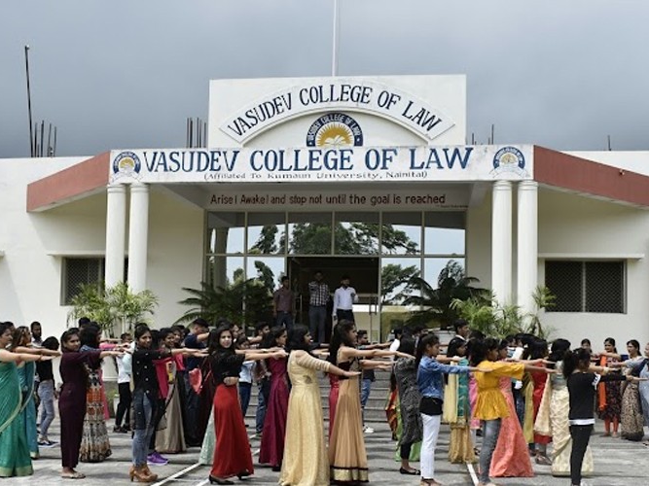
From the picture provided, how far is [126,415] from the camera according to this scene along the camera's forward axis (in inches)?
491

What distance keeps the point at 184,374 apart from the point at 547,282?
8.78 meters

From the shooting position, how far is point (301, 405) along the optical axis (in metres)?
8.11

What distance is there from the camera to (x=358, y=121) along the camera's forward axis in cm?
1662

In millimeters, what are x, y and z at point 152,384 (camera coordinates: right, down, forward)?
(-1602, 1317, 8549)

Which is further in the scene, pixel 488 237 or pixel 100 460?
pixel 488 237

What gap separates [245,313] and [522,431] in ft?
29.8

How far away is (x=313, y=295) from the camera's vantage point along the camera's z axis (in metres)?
16.8

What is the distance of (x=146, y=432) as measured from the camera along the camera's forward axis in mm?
8385

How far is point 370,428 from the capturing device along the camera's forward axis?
41.6 feet

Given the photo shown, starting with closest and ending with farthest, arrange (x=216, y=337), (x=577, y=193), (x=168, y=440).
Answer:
1. (x=216, y=337)
2. (x=168, y=440)
3. (x=577, y=193)

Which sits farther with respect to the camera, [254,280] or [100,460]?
[254,280]

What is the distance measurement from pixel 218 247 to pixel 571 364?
1128 cm

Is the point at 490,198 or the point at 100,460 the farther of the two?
the point at 490,198

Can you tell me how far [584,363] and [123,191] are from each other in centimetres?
1002

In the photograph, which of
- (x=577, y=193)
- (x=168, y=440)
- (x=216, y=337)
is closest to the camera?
(x=216, y=337)

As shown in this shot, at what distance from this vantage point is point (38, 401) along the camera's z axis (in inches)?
443

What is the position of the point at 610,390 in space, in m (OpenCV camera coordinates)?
(3.96, 2.04, 12.69)

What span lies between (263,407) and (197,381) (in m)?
0.87

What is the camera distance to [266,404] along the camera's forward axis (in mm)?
11207

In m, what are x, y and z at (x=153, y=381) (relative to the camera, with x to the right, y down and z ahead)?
(-1.60, 1.29, 8.57)

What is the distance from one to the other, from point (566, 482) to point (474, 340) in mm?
1698

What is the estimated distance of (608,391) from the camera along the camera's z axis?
12766 millimetres
